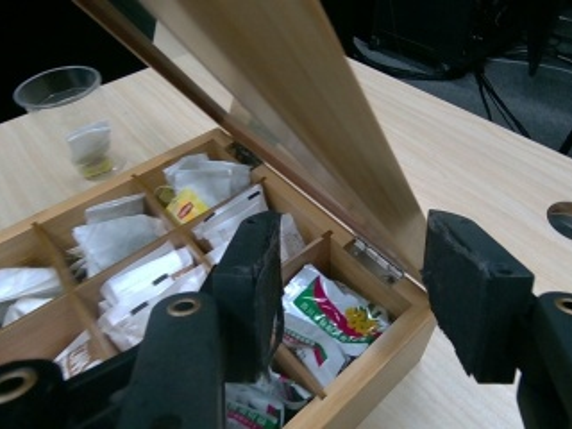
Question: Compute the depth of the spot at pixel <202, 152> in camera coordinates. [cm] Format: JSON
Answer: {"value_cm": 32.1}

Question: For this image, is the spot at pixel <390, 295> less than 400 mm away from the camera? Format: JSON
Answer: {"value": true}

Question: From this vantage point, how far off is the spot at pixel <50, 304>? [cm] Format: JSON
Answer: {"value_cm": 22.9}

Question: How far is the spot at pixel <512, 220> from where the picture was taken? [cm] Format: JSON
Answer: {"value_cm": 33.4}

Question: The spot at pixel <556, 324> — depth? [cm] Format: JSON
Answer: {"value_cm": 5.8}

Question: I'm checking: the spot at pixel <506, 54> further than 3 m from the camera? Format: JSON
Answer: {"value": false}

